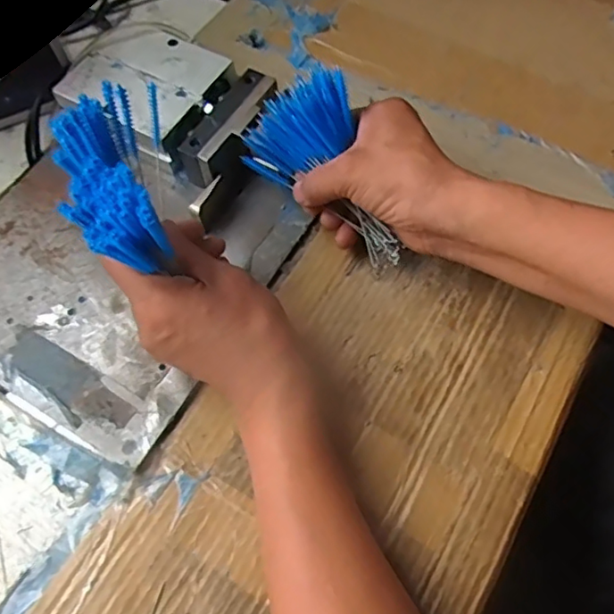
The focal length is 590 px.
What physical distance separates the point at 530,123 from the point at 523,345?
0.200 metres

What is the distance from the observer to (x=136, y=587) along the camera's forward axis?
0.343m

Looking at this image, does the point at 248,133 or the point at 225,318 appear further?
the point at 248,133

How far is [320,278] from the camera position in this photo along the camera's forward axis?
0.431 meters

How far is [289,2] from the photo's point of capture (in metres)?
0.569

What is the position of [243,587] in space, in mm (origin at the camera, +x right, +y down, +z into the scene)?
(-37, 162, 341)

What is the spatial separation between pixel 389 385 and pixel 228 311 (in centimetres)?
12.6

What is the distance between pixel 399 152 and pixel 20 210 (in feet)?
0.990

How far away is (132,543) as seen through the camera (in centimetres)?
35.4

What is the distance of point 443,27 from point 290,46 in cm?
14.4

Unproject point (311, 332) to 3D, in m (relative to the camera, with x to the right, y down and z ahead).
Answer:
(0.003, 0.017, 0.404)

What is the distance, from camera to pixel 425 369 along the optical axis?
395mm

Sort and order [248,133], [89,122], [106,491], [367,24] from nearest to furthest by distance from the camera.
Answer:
[89,122], [106,491], [248,133], [367,24]

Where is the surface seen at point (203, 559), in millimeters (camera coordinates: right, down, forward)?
(-61, 149, 349)

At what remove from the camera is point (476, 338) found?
40.4cm

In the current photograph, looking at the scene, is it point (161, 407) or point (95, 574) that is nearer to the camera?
point (95, 574)

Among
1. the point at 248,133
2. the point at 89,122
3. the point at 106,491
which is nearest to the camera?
the point at 89,122

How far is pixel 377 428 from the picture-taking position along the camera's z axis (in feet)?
1.238

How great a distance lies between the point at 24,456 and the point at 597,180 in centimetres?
45.9

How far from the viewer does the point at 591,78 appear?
0.511 m

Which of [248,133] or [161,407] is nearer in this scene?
[161,407]

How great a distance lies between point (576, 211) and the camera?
1.064 feet

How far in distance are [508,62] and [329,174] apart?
0.249 meters
